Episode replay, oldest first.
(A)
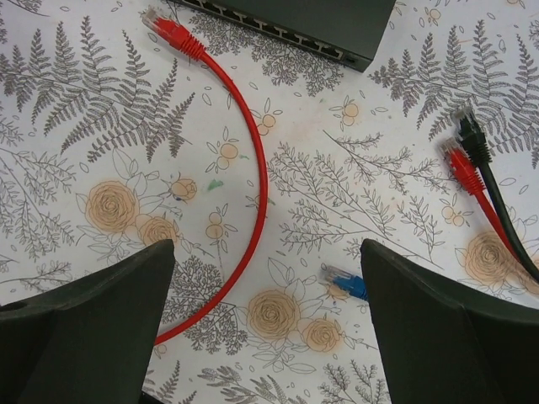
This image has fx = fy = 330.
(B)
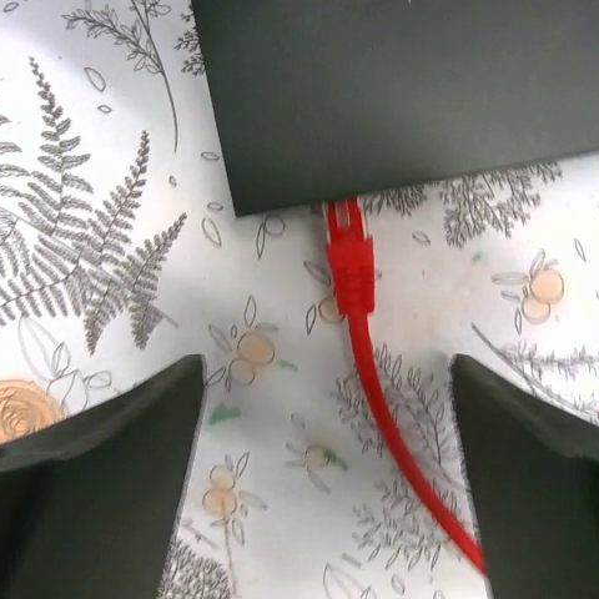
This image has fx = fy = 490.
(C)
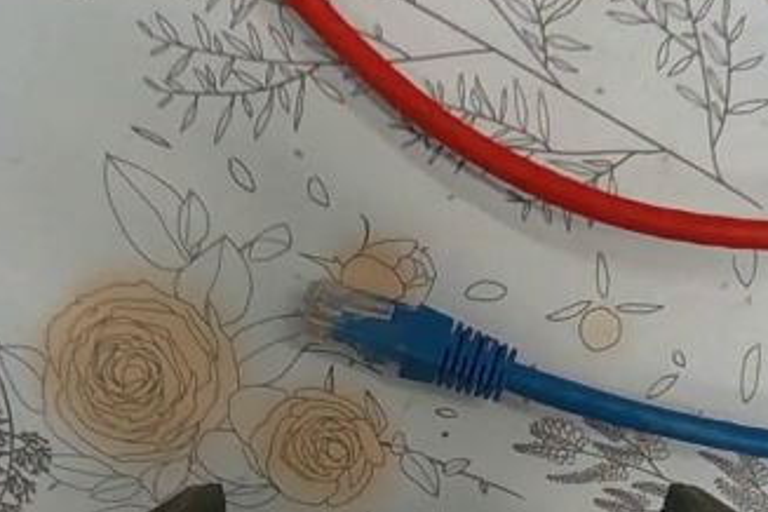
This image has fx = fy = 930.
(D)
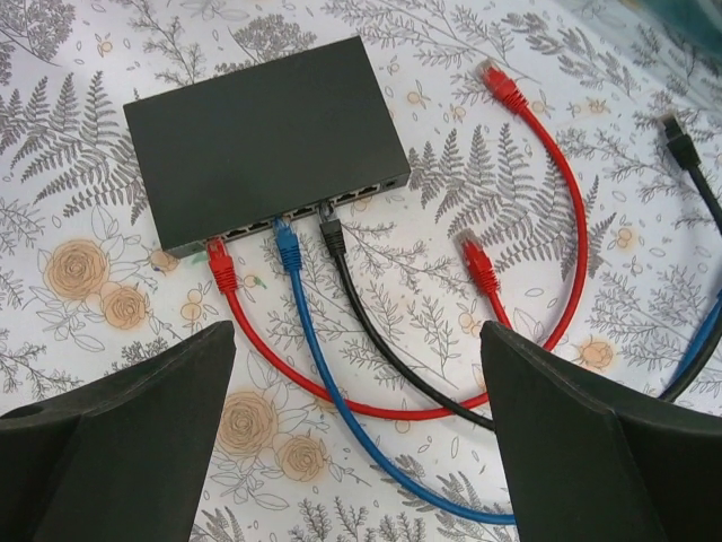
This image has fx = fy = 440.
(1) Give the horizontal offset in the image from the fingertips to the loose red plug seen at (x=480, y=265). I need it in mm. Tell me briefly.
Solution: 75 mm to the right or so.
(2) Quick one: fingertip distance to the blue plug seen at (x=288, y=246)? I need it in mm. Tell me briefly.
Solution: Something like 136 mm.
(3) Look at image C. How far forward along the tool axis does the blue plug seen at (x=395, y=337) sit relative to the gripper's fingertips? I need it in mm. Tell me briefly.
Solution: 46 mm or so.
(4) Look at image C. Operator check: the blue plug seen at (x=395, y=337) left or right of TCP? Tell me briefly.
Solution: Should be left.
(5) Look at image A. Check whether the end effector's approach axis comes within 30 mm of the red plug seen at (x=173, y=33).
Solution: No
